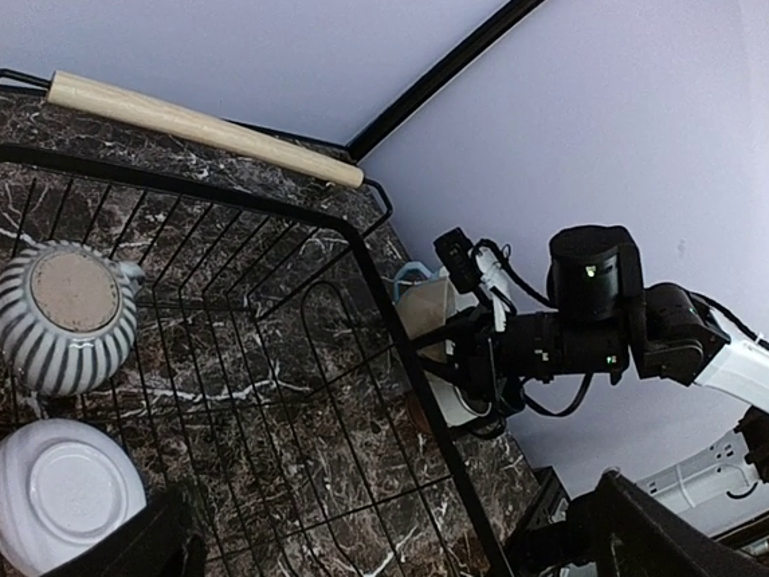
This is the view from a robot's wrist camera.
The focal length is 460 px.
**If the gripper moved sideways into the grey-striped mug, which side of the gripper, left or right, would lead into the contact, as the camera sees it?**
left

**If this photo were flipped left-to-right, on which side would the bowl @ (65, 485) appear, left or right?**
right

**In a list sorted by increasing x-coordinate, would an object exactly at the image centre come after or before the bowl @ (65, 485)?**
after

